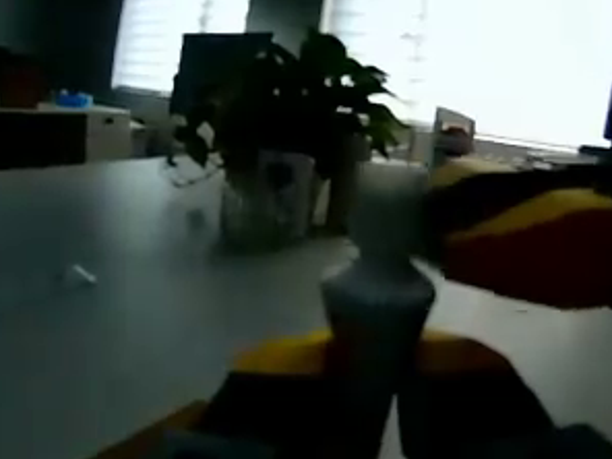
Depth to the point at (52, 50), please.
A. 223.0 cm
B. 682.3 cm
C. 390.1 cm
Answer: C
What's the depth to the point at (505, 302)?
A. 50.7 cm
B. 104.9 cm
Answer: A
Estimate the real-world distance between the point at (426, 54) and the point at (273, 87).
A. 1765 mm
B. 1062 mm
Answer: A
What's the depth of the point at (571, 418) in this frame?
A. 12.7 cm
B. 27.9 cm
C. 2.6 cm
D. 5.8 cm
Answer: B
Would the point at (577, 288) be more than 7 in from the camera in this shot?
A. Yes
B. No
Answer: B
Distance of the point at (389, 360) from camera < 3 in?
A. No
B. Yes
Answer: A
